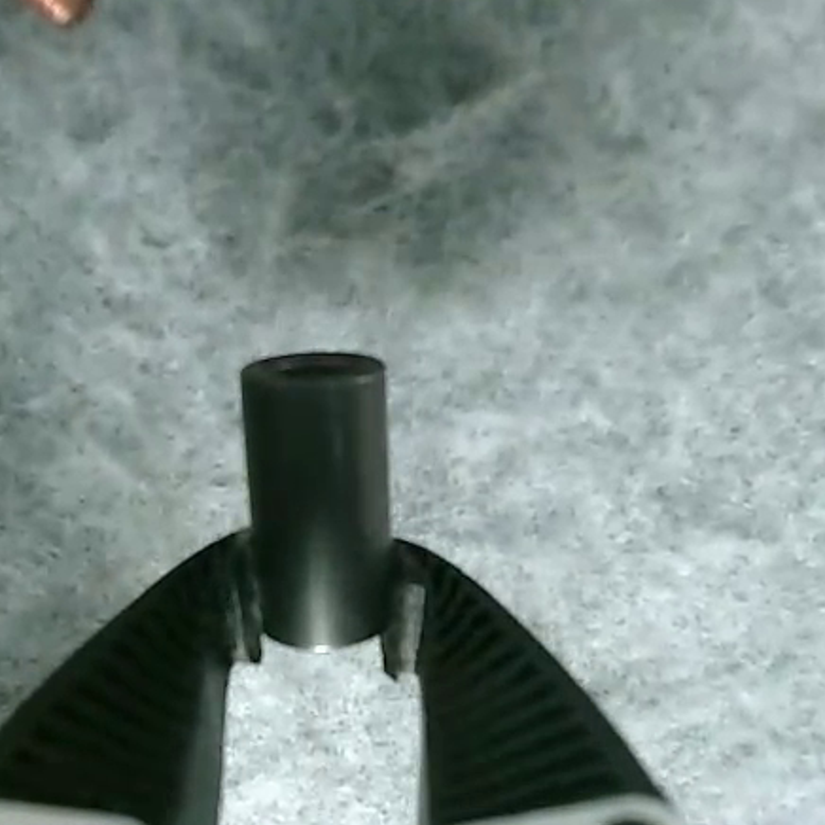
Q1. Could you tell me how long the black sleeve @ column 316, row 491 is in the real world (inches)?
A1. About 1.6in.

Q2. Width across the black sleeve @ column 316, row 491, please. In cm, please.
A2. roughly 1.8cm

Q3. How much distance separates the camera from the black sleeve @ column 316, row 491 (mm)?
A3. It's about 109mm away.

